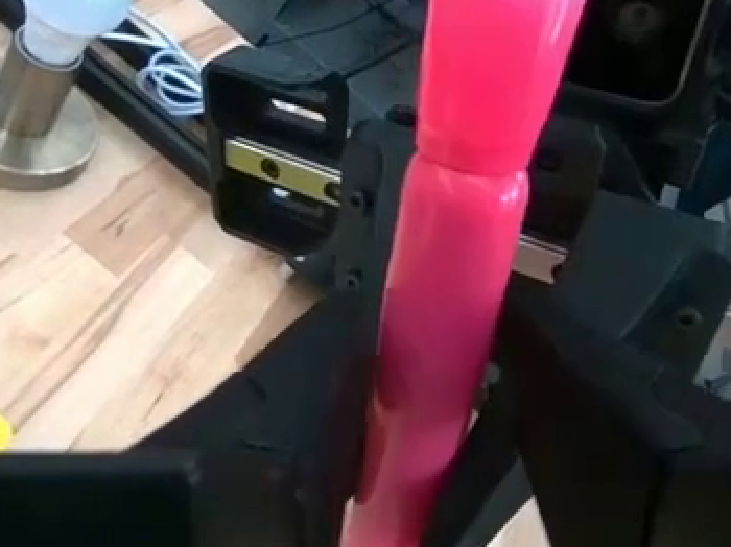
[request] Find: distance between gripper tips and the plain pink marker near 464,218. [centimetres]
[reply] 3 cm
